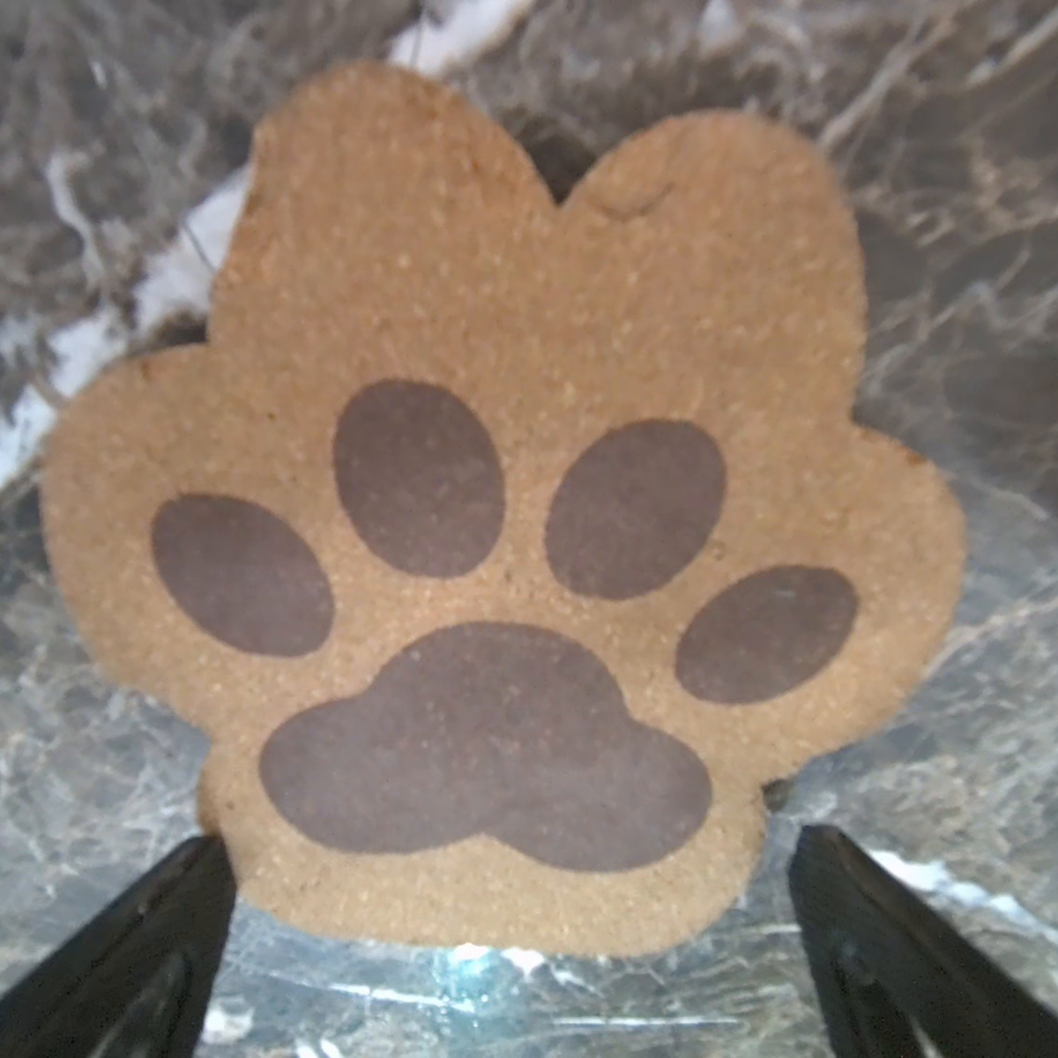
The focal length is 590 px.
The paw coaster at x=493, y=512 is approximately 0.116 metres in width.
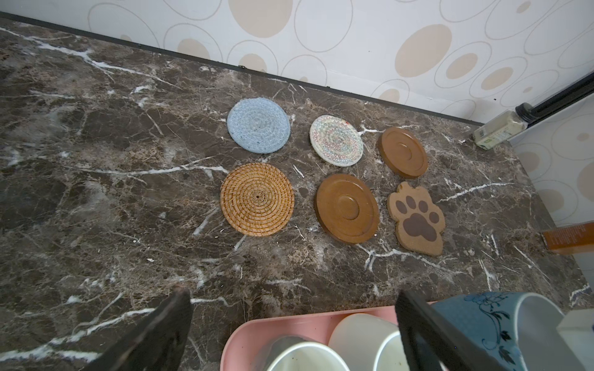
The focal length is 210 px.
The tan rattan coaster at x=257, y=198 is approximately 0.106 metres in width.
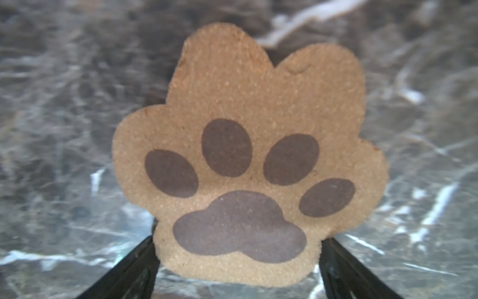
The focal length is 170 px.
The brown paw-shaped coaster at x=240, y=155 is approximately 0.114 metres in width.
